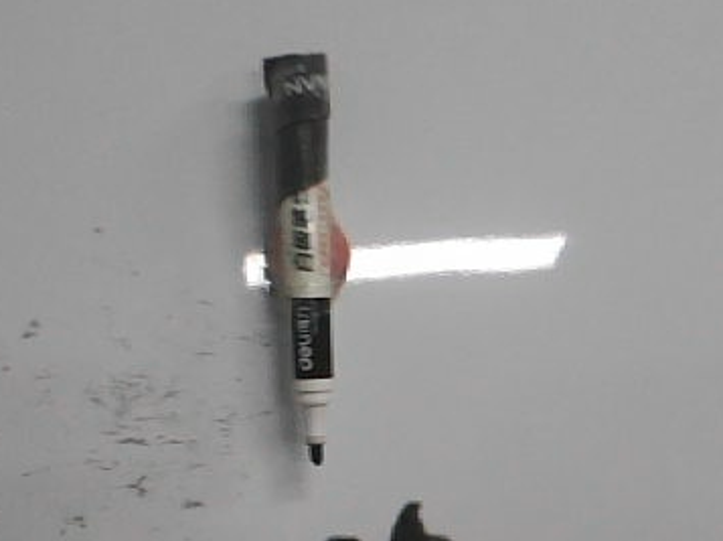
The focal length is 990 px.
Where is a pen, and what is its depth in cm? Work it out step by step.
Position in the image: (306, 250)
Endpoints: (302, 56), (314, 463)
Span in the image = √((314 − 302)² + (463 − 56)²) = 407 px
True span ≈ 13.6 cm
Depth = focal length × true span / span in the image = 990 × 13.6 / 407 = 33.1 cm
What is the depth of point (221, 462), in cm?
35.8
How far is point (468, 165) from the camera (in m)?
0.369
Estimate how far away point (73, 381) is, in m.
0.346
